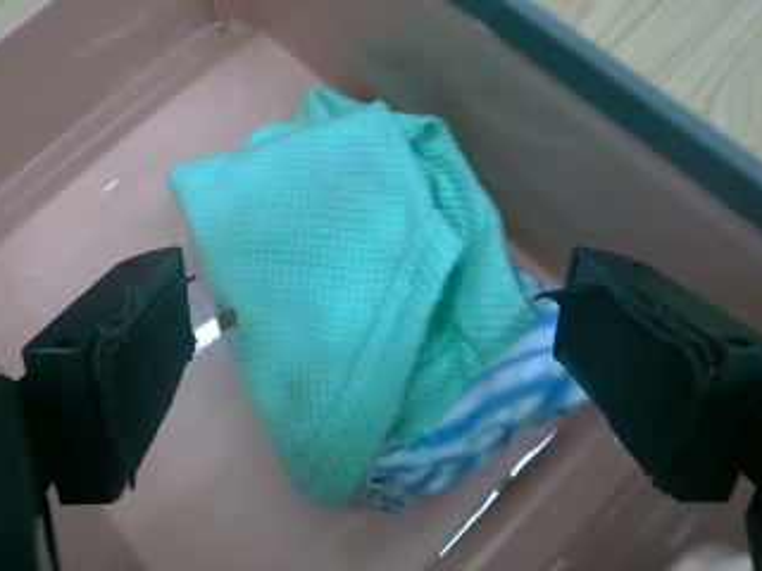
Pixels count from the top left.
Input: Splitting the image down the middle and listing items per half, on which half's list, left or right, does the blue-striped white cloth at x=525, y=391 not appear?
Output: Left.
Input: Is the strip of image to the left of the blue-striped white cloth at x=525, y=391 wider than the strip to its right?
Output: Yes.
